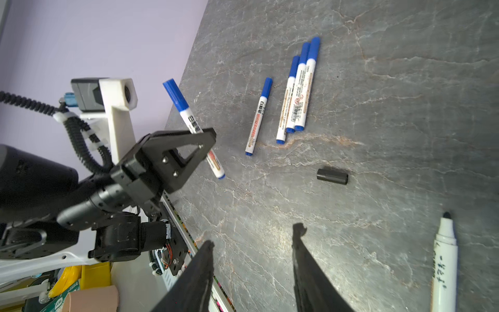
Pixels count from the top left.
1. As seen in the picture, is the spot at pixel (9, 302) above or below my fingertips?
Below.
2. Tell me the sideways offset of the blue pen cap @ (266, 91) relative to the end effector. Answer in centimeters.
Right: 2.8 centimeters.
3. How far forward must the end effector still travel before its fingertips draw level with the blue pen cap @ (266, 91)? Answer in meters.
0.264 meters.
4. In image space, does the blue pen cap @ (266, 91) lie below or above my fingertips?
Above.
